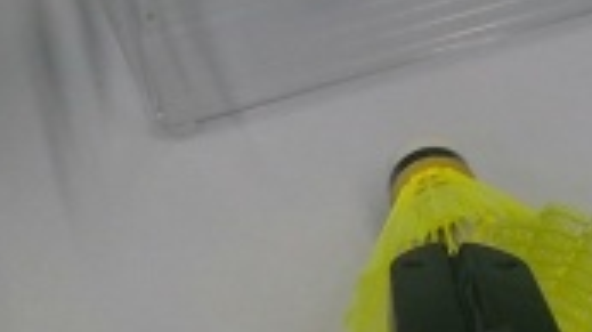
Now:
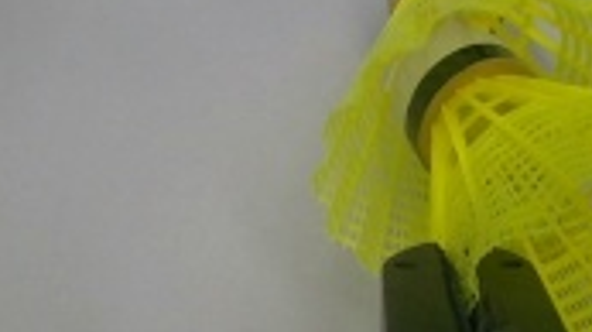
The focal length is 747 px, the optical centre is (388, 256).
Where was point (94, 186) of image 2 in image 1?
[163, 327]
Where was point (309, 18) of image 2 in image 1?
[329, 206]
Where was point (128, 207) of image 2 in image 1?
out of view
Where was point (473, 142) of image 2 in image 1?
hidden
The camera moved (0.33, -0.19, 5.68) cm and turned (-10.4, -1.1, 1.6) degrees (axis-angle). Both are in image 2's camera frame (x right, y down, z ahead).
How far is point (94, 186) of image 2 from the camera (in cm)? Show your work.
Same point in image 1: (163, 327)
Lens distortion: small
Corrected for the turn = (163, 327) rotated by (10.4, 1.1, -1.6) degrees = (179, 197)
Parallax in x = 179 - 94 = 85 px
Pixels from centre = 179 - 388 = -209 px
Depth = (focal length × move right - pixels from centre × move ahead) / parallax = (747 × 0.33 - (-209) × 5.68) / 85 = (246.51 - (-1187.12)) / 85 = 1433.63 / 85 = 16.9 cm
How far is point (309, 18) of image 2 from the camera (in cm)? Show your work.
Same point in image 1: (329, 206)
Lens distortion: small
Corrected for the turn = (329, 206) rotated by (10.4, 1.1, -1.6) degrees = (339, 68)
Parallax in y = 68 - 18 = 50 px
Pixels from centre = 68 - 256 = -188 px
Depth = (focal length × move down - pixels from centre × move ahead) / parallax = (747 × (-0.19) - (-188) × 5.68) / 50 = (-141.93 - (-1067.84)) / 50 = 925.91 / 50 = 18.5 cm
